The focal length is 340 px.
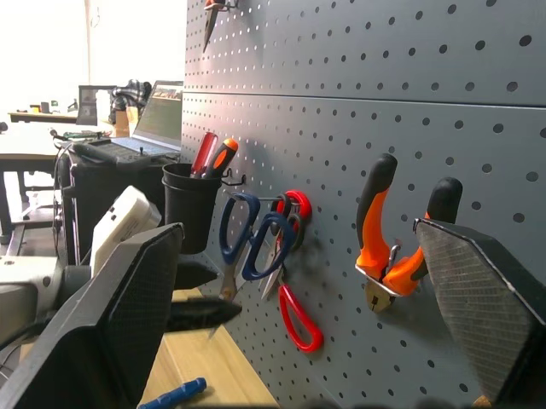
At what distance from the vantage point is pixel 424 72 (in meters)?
0.234

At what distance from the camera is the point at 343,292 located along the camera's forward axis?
1.029 ft

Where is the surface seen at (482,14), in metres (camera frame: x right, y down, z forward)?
(0.130, -0.115, 0.201)

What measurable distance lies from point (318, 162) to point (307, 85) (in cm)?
8.3

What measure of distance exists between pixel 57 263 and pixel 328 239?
0.779ft

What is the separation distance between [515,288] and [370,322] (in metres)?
0.243

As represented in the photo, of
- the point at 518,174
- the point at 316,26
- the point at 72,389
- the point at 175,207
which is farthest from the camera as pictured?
the point at 175,207

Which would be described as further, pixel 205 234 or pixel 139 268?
pixel 205 234

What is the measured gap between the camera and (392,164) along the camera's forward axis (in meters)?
0.192

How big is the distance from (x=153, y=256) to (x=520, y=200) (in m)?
0.202

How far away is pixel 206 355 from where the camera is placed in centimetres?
52.5

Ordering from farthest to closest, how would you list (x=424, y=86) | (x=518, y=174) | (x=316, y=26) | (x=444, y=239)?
(x=316, y=26)
(x=424, y=86)
(x=518, y=174)
(x=444, y=239)

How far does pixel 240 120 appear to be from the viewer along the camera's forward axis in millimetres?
484

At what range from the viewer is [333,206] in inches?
12.52

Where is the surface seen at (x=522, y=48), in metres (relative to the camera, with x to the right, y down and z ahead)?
(0.142, -0.088, 0.185)

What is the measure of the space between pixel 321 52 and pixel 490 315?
305 millimetres

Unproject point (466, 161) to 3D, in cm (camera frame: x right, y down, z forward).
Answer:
(12.6, -2.8, 21.3)

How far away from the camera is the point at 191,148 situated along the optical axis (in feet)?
2.252

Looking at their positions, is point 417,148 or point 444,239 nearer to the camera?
point 444,239

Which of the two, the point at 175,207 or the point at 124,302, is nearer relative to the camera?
the point at 124,302

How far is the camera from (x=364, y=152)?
282mm

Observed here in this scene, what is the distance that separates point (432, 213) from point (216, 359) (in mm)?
448

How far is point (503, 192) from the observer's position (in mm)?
196
